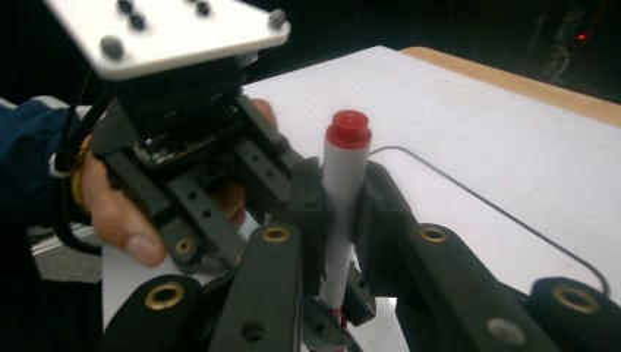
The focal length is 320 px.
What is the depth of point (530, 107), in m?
0.379
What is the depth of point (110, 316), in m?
0.213
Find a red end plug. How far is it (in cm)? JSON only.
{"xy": [349, 131], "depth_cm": 7.8}
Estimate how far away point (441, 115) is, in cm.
38.3
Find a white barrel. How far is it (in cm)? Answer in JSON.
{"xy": [344, 172], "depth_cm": 8.4}
